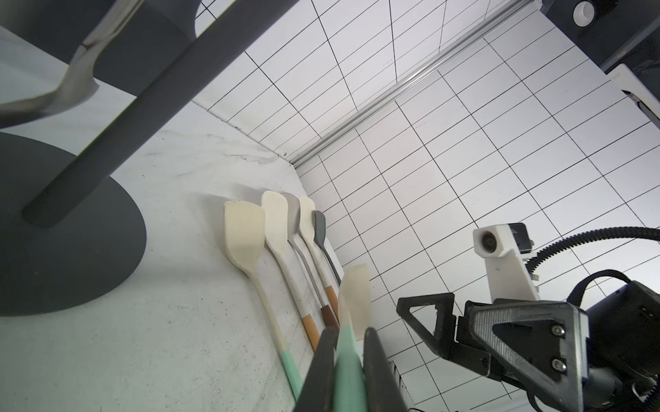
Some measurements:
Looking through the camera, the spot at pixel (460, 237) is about 27.0 in away.
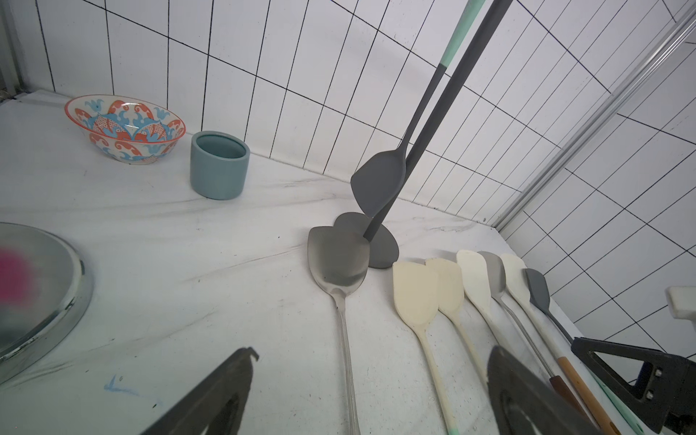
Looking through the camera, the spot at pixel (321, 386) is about 10.1 in away.
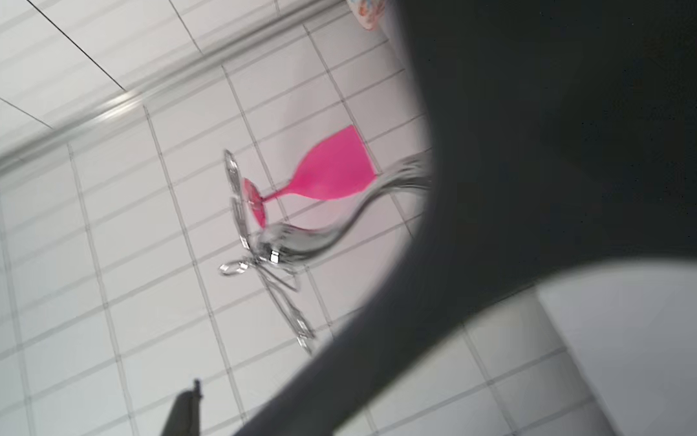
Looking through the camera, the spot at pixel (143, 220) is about 28.0 in away.
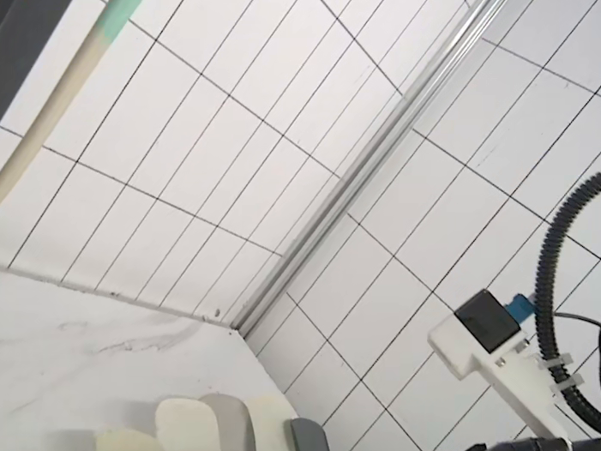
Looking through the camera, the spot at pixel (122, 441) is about 18.1 in away.
